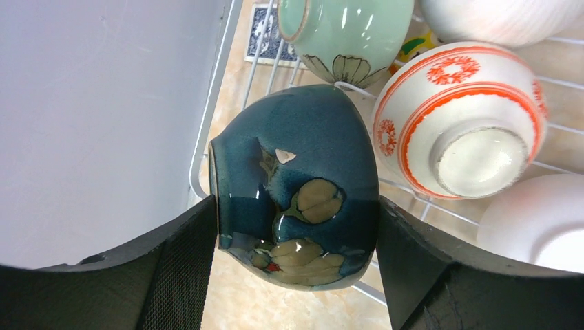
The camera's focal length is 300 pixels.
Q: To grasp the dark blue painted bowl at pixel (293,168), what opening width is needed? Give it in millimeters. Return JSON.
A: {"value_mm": 70}
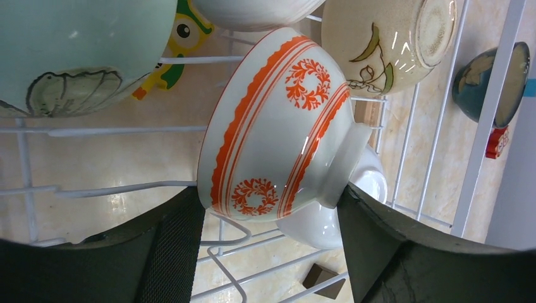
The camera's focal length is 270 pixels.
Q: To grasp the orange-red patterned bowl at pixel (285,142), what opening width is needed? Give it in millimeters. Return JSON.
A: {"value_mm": 66}
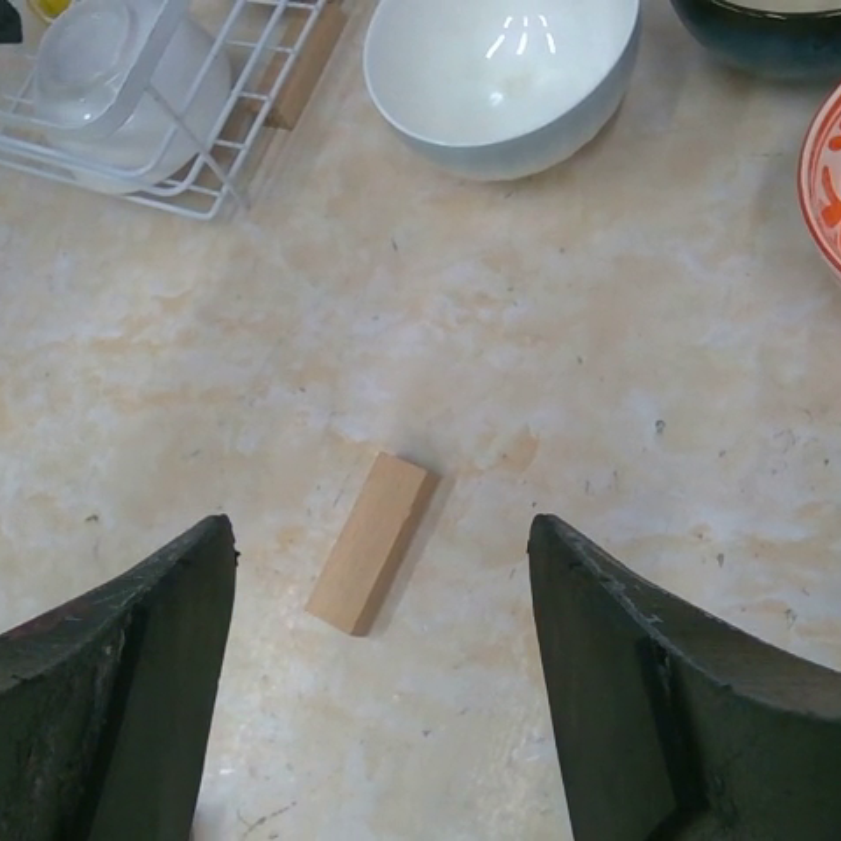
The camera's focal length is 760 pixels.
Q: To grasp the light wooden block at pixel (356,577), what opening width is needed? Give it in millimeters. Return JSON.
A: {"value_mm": 28}
